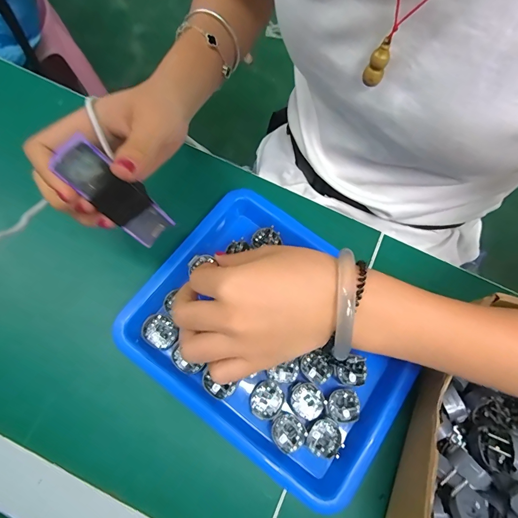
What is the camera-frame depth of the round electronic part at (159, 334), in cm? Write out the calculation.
Edge pixels: (141, 331), (178, 331)
Physical size parallel to the image plane ≈ 3.0 cm
Size in pixels = 178 - 141 = 37 px
Focal length ≈ 340 px
Depth = focal length × physical size / size in pixels = 340 × 3.0 / 37 = 27.6 cm
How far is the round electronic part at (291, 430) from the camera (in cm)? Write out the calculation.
Edge pixels: (287, 412), (287, 453)
Physical size parallel to the image plane ≈ 3.2 cm
Size in pixels = 453 - 412 = 41 px
Depth = focal length × physical size / size in pixels = 340 × 3.2 / 41 = 26.5 cm
